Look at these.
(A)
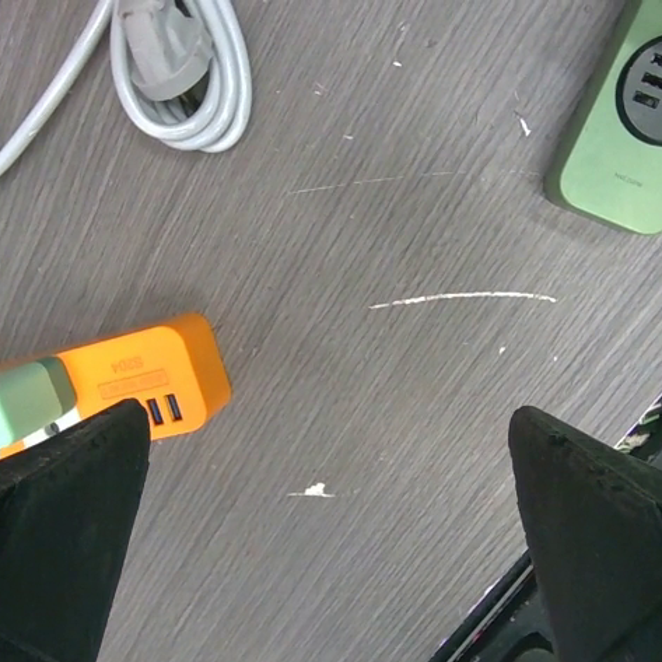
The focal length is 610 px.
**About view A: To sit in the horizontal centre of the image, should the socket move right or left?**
left

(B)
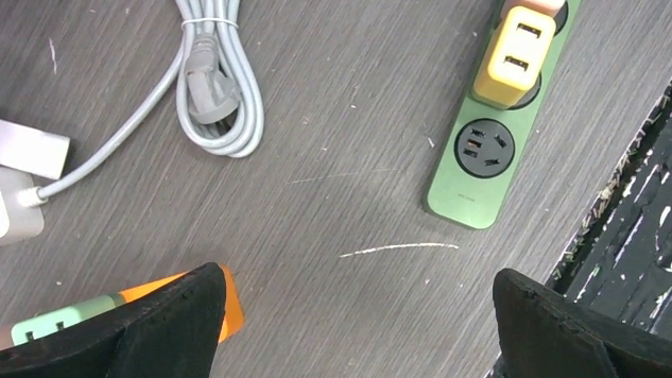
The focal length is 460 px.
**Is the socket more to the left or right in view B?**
right

